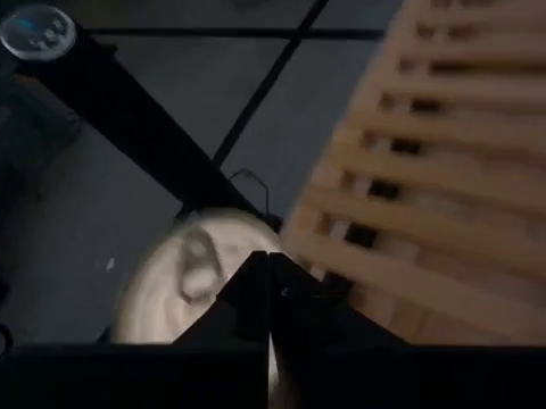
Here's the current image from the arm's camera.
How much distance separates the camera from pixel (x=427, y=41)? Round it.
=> 22 cm
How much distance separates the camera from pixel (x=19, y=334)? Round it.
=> 162 cm
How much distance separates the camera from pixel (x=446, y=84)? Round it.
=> 20 cm
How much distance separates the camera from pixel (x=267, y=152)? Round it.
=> 161 cm
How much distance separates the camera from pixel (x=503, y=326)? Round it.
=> 14 cm
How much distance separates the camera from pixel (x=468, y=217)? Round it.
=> 17 cm
